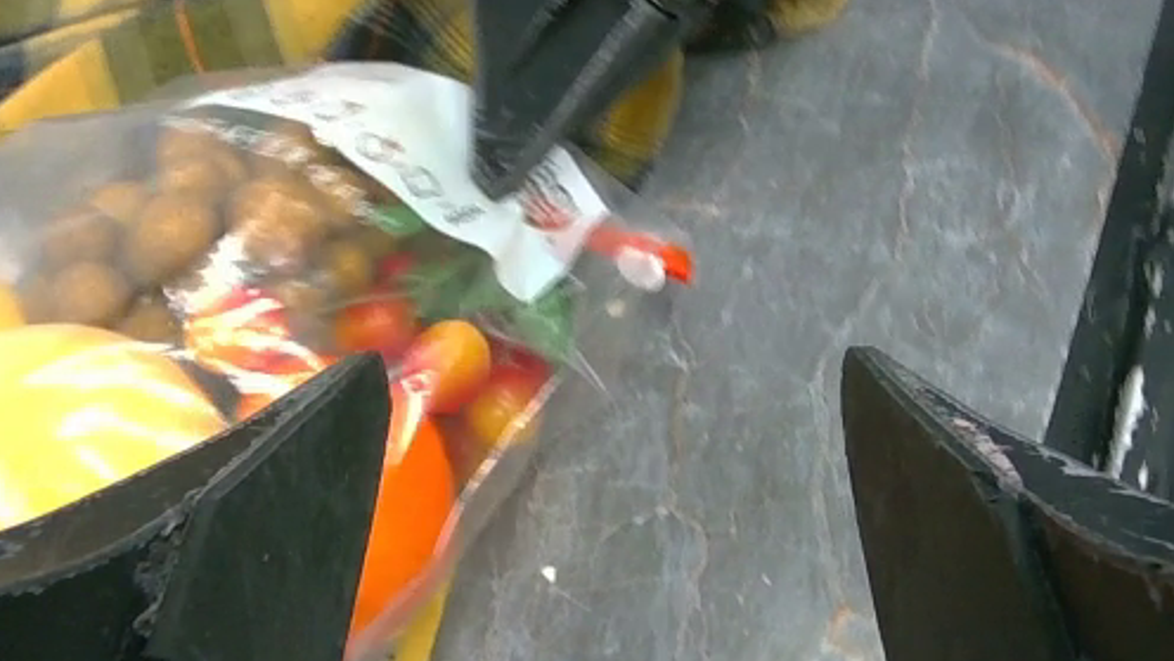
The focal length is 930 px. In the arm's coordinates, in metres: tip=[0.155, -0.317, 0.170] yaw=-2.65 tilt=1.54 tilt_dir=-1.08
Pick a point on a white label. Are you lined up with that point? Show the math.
White label: at (398, 122)
Spot straight below the gripper: (673, 637)
Gap right in the picture ~ -0.072 m
Gap up in the picture ~ 0.127 m
Picture right, in the arm's axes = (cos(yaw), sin(yaw)) = (cos(-2.65), sin(-2.65)) = (-0.882, -0.472)
Picture up, in the arm's axes = (-sin(yaw), cos(yaw)) = (0.472, -0.882)
Move = gap right * picture right + gap up * picture up = -0.072 * (-0.882, -0.472) + 0.127 * (0.472, -0.882) = (0.123, -0.078) m
New position = tip + move = (0.155, -0.317) + (0.123, -0.078) = (0.278, -0.395) m
Length of the move = sqrt(0.123**2 + (-0.078)**2) = 0.146 m
Lined up (within 0.02 m)? 0.146 >= 0.02, so no
